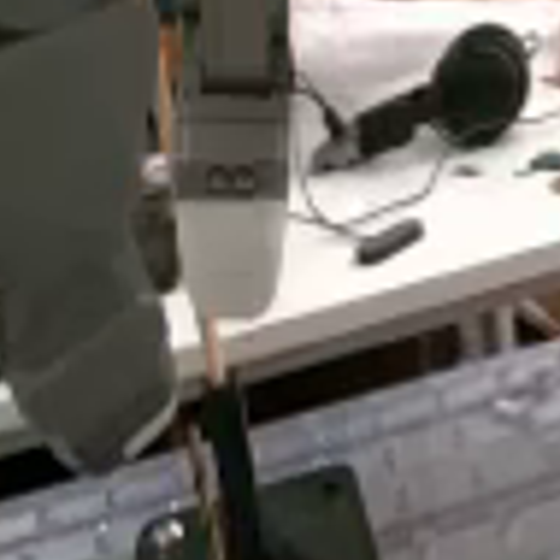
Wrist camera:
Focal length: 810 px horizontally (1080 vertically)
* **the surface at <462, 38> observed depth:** 89 cm.
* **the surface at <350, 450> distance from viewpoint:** 29 cm.
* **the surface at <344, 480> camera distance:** 25 cm.
